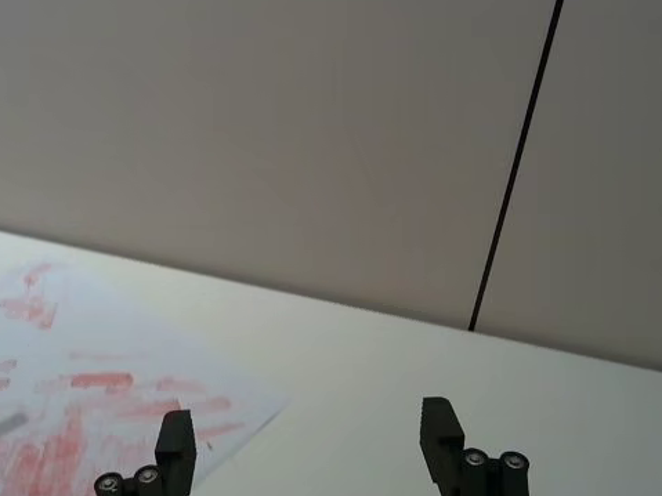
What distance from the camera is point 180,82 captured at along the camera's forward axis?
43.8cm

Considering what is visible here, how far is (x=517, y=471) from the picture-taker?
0.15m

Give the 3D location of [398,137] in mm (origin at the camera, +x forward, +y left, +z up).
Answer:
(421, -51, 83)

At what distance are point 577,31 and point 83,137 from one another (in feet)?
1.30

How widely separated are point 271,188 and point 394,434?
0.22m

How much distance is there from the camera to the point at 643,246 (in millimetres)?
417

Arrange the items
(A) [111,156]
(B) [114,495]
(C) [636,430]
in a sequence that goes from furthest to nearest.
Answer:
(A) [111,156] → (C) [636,430] → (B) [114,495]

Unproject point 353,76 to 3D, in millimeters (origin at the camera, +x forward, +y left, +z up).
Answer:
(409, -16, 126)

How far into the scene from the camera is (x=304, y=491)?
31.2 cm

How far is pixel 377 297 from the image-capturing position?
0.48 metres

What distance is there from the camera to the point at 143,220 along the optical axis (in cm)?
50.0

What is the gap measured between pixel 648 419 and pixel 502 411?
4.25 inches

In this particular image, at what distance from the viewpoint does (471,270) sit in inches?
17.86

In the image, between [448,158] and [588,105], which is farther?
[448,158]

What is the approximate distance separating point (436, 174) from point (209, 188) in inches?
7.55

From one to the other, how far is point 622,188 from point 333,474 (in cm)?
28.6

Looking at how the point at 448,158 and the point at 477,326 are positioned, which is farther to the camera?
the point at 477,326

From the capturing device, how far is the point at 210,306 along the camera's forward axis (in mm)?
458

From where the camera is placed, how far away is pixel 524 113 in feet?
1.30

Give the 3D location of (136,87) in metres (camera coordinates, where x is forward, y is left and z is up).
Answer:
(0.447, 0.161, 0.132)

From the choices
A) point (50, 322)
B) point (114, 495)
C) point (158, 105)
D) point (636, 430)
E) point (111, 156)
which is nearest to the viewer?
point (114, 495)

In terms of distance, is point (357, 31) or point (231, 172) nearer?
point (357, 31)

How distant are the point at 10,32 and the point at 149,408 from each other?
340 millimetres
